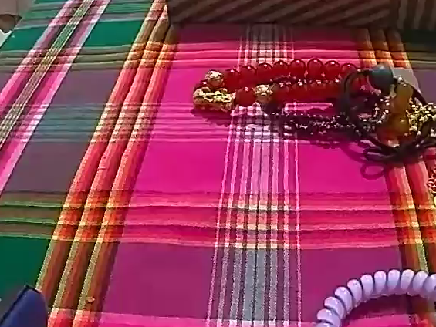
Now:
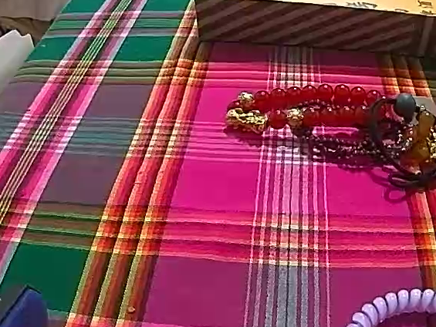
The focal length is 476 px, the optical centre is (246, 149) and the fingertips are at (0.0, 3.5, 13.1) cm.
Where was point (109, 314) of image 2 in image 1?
[69, 305]
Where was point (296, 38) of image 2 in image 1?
[269, 15]
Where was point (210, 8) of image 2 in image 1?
out of view
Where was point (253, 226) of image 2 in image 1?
[219, 208]
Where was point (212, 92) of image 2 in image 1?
[181, 73]
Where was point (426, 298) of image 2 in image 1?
[405, 279]
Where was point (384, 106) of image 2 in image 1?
[359, 78]
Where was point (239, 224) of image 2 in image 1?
[204, 206]
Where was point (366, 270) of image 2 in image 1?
[341, 251]
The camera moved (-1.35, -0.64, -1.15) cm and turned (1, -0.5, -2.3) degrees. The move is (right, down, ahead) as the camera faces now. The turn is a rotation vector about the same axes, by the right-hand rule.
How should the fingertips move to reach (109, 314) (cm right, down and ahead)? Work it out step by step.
In image 1: (69, 305)
Lens distortion: too large to triangulate
Depth by eye ≈ 17.4 cm
Right of the camera ≈ -5.4 cm
Down from the camera ≈ 6.5 cm
From the fingertips = (right, down, depth) - fingertips = (-5.4, 6.5, 17.4) - (0.0, 3.5, 13.1) = (-5.4, 3.0, 4.3) cm
Would the fingertips close on that exact spot? no
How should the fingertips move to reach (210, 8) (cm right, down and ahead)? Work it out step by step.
In image 1: out of view, so can't triangulate
Depth by eye ≈ 30.7 cm
Right of the camera ≈ -2.4 cm
Down from the camera ≈ -9.4 cm
From the fingertips = (right, down, depth) - fingertips = (-2.4, -9.4, 30.7) - (0.0, 3.5, 13.1) = (-2.4, -12.9, 17.6) cm
Would the fingertips close on that exact spot? no
